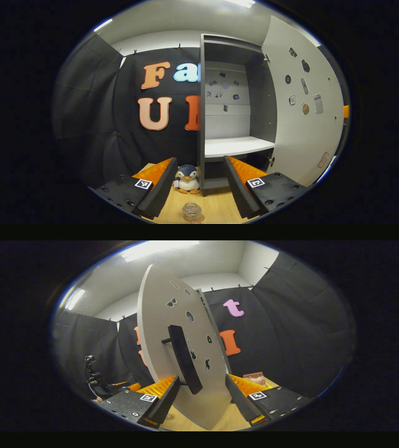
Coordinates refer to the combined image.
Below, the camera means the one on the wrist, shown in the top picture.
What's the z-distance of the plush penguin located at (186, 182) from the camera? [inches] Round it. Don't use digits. sixteen inches
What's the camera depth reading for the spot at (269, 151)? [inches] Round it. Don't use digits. fifteen inches
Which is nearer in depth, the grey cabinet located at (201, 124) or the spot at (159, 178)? the spot at (159, 178)
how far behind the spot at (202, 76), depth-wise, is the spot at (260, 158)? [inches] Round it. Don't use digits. three inches
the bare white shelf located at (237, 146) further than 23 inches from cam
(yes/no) no
